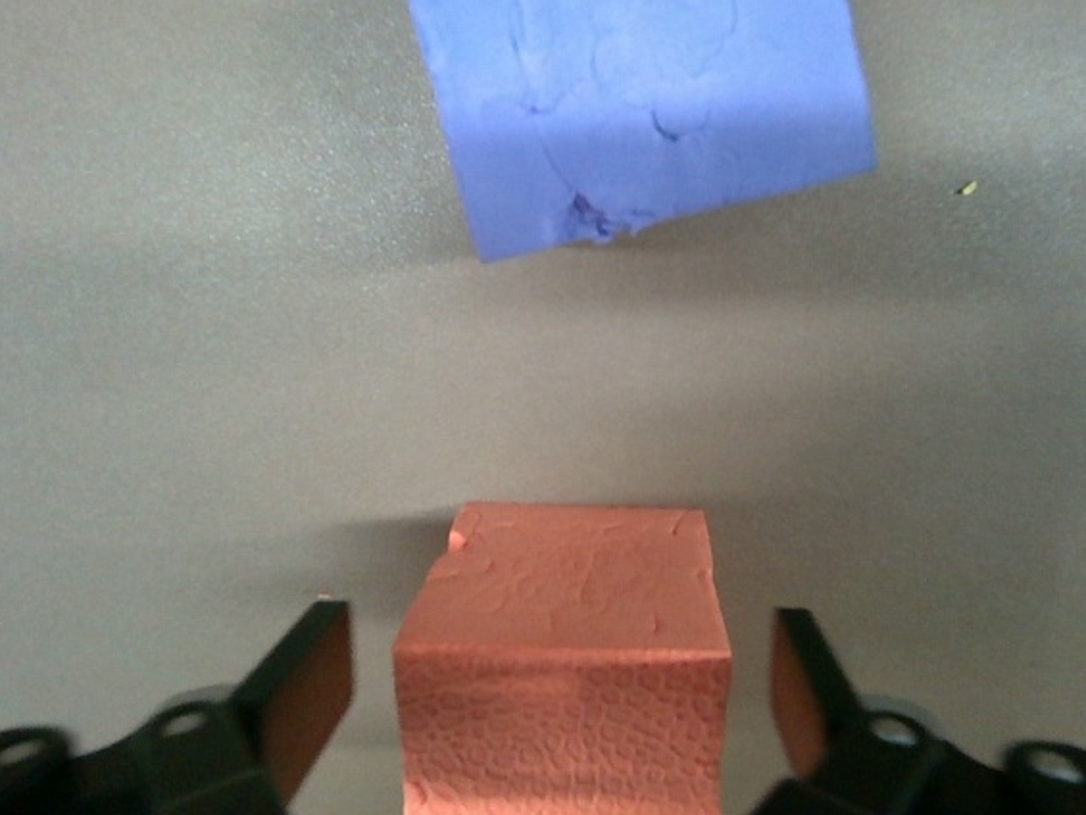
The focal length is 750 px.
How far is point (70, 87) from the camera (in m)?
0.163
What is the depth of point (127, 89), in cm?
16.3
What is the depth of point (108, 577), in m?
0.189
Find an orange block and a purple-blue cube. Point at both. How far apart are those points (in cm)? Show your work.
Orange block: pixel (562, 594), depth ≈ 14.0 cm
Purple-blue cube: pixel (633, 66), depth ≈ 10.8 cm
Gap across the image ≈ 8.7 cm
Depth gap = 14.0 - 10.8 = 3.2 cm
Distance = sqrt(gap across the image^2 + depth gap^2) = sqrt(8.7^2 + 3.2^2) = 9.3 cm
